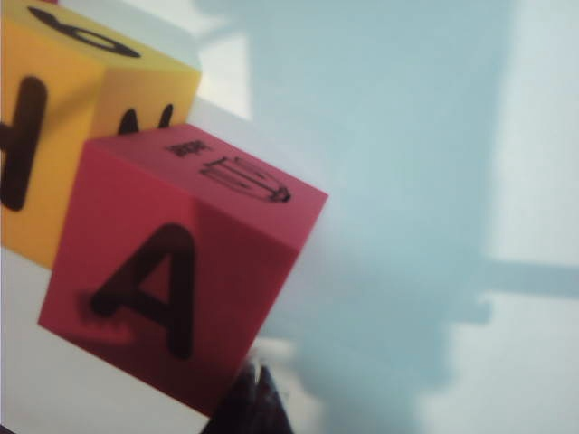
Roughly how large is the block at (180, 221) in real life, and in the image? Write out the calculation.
Actual size ~ 6.9 cm
Opposite edges: (108, 362), (222, 141)
Apparent size = sqrt((222 - 108)**2 + (362 - 141)**2) = 249 px
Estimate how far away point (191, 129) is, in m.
0.128
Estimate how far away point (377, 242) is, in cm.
13.6
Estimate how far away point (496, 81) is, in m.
0.116
